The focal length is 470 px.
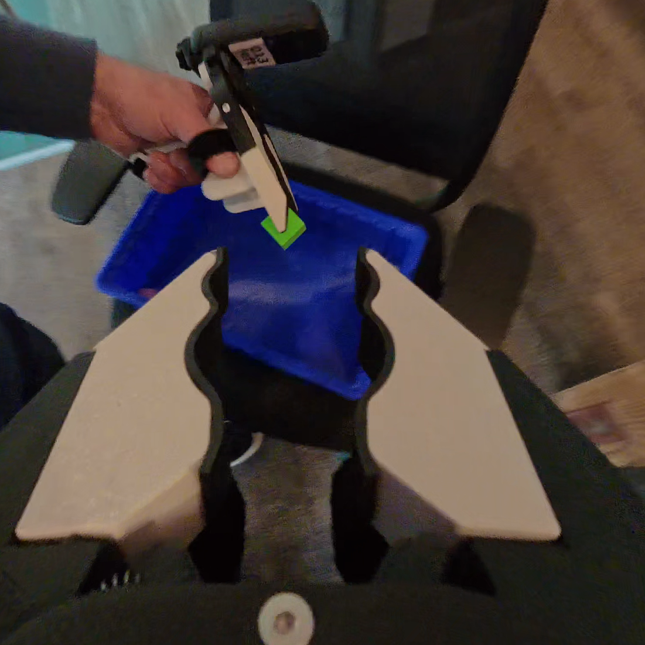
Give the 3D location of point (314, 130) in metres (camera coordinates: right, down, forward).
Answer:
(-0.018, -0.349, 0.831)

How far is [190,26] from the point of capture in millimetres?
1619

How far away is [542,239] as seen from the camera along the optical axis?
1.369 meters

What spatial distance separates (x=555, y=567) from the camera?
0.063 metres

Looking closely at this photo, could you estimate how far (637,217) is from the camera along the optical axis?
1.393 m

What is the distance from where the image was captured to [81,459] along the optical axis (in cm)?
7.0

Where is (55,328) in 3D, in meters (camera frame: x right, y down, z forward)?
(-0.747, 0.013, 1.262)

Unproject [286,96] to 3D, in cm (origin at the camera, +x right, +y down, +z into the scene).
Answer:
(-6.5, -38.7, 77.8)

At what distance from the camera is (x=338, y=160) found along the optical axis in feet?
4.694

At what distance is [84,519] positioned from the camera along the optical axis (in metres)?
0.062

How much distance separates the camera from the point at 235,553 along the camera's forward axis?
0.631m

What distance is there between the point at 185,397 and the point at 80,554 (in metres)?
0.028

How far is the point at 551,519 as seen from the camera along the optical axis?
0.067 meters
